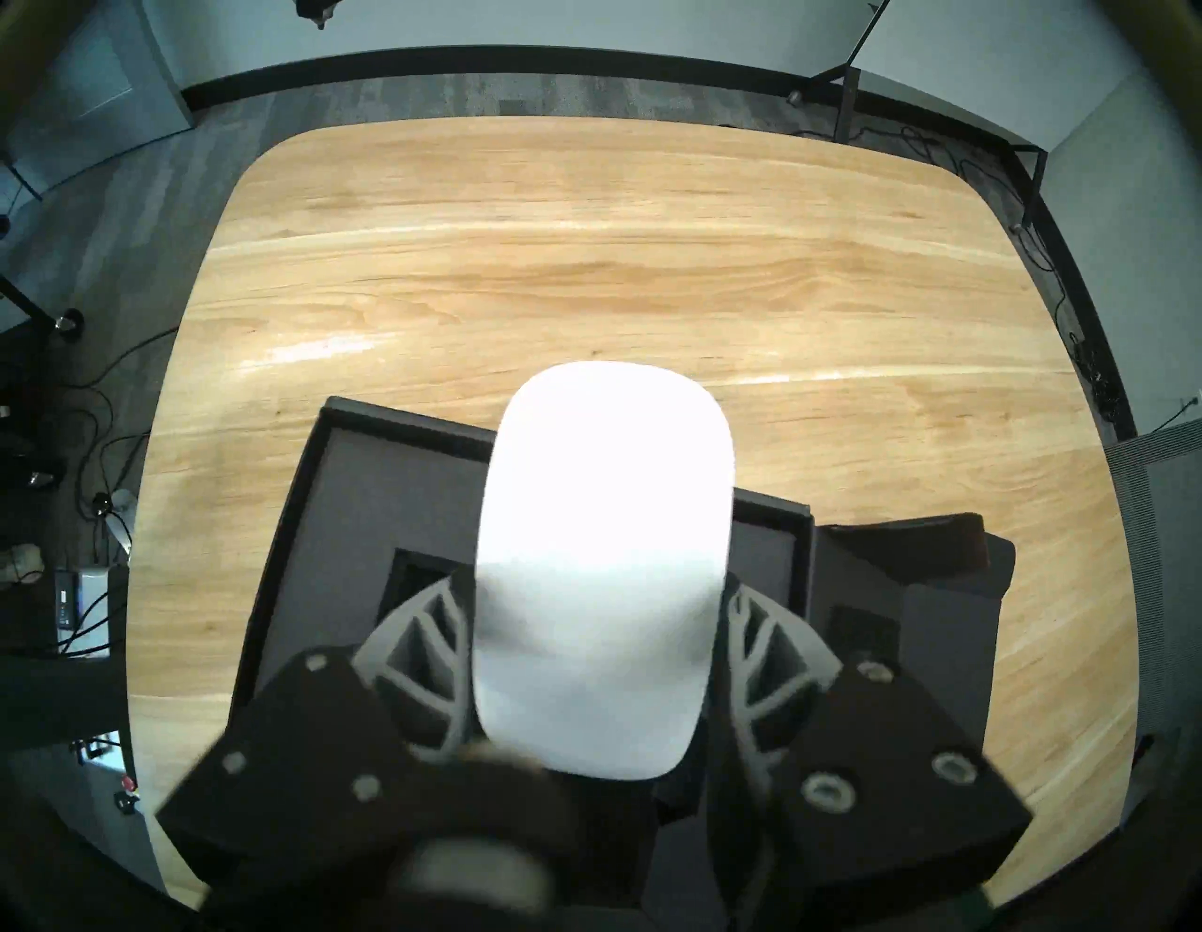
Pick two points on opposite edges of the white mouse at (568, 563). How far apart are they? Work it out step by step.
Actual span: about 5.6 cm
Edges: (477, 552), (722, 584)
Span in the image = sqrt((722 - 477)^2 + (584 - 552)^2) = 247 px
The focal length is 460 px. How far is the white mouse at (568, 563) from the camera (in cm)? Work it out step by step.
Distance from the camera = focal length * actual span / span in the image = 460 * 5.6 / 247 = 10.4 cm
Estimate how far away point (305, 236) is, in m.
0.359
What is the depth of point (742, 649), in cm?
8.3
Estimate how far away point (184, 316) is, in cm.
32.5
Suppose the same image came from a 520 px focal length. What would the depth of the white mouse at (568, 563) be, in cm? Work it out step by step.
Distance from the camera = focal length * actual span / span in the image = 520 * 5.6 / 247 = 11.8 cm
